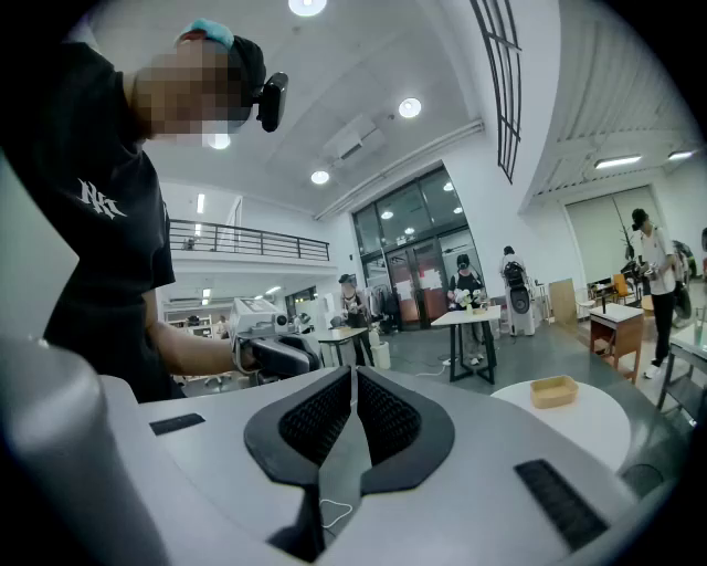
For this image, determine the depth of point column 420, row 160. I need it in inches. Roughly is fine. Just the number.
159
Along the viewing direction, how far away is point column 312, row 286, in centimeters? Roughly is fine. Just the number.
743
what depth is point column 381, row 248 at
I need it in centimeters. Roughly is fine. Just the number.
528
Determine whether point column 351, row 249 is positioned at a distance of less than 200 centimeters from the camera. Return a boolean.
False
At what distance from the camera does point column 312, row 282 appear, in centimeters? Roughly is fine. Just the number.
677
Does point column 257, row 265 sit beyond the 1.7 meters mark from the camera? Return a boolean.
True
